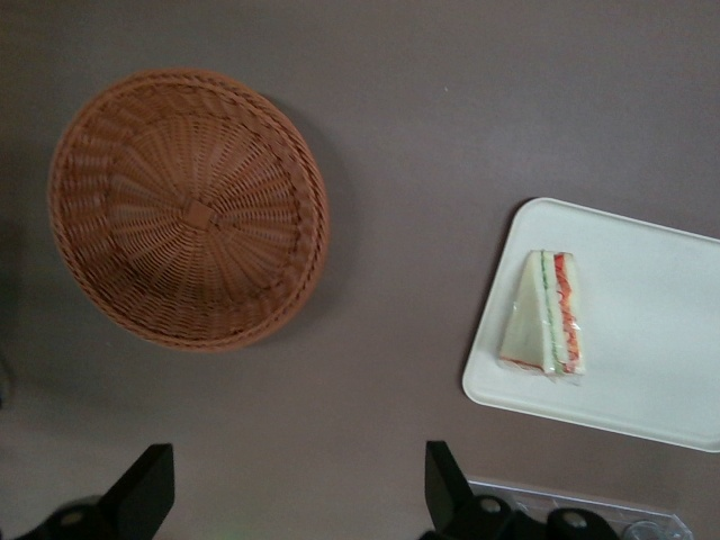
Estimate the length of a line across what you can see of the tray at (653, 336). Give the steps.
Physical span ~ 27.0 cm
Edge pixels: (588, 427), (631, 220)
Span in the image = sqrt((631 - 588)**2 + (427 - 220)**2) = 211 px
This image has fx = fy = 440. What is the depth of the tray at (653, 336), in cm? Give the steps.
Depth = focal length * physical span / span in the image = 440 * 27.0 / 211 = 56.3 cm
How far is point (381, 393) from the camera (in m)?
0.56
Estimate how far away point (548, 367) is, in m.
0.46
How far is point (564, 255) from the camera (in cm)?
50.5
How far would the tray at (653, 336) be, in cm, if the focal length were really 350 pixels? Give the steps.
Depth = focal length * physical span / span in the image = 350 * 27.0 / 211 = 44.8 cm
